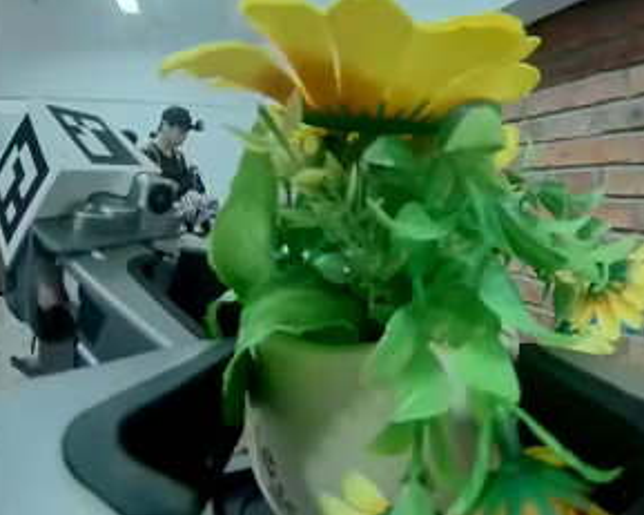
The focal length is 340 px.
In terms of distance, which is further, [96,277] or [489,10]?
[489,10]

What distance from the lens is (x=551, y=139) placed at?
0.54 metres

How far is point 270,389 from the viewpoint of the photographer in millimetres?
82

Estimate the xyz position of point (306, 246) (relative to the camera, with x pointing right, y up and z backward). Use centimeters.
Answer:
(-0.4, 0.3, -8.4)

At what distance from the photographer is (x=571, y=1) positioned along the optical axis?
14.76 inches

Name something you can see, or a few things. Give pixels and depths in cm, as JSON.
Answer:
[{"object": "pot", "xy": [315, 438], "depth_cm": 7.7}]

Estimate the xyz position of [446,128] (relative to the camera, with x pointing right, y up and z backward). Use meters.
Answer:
(0.026, 0.027, -0.064)

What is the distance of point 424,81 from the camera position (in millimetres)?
58

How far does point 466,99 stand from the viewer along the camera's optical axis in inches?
2.37

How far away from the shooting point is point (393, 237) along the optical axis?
0.07m

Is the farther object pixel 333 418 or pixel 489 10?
pixel 489 10

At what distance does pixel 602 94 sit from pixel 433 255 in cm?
63.3

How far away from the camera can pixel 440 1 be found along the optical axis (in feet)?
1.97

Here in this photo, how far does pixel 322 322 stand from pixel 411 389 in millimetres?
24

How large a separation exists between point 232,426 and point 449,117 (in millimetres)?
90

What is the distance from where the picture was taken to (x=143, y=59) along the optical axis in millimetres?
3218

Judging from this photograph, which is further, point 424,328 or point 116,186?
point 116,186

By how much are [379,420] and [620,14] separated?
2.288 feet
